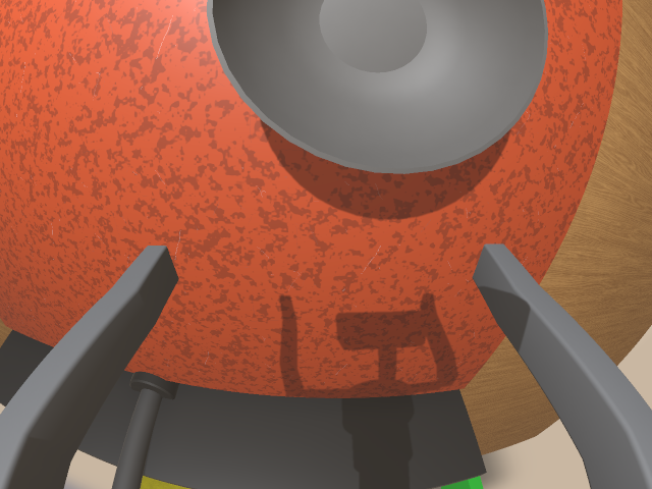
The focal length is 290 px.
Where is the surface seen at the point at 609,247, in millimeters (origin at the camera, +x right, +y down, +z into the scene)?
(1622, 15, 1062)

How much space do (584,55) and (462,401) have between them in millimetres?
566

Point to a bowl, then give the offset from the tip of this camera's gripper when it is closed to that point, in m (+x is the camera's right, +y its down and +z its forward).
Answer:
[384,74], offset (0.042, -0.127, 0.086)

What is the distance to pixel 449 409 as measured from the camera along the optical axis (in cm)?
43.4

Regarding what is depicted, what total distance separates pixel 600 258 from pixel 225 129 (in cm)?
188.6

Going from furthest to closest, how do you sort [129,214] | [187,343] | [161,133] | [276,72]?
[187,343]
[129,214]
[161,133]
[276,72]

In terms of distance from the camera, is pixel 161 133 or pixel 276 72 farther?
pixel 161 133

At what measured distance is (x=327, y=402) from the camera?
438mm

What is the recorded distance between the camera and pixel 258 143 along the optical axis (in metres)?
0.204

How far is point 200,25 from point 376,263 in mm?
254

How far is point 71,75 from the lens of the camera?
0.490 ft

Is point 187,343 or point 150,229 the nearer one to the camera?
point 150,229

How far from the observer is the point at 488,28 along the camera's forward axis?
132mm

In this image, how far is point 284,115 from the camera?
14.4 centimetres

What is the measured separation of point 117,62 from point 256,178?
0.526 feet

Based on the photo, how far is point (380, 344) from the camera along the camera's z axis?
341 mm

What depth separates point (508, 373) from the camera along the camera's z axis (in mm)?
1641

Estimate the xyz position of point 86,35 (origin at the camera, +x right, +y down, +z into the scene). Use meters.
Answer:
(-0.202, -0.177, 0.133)
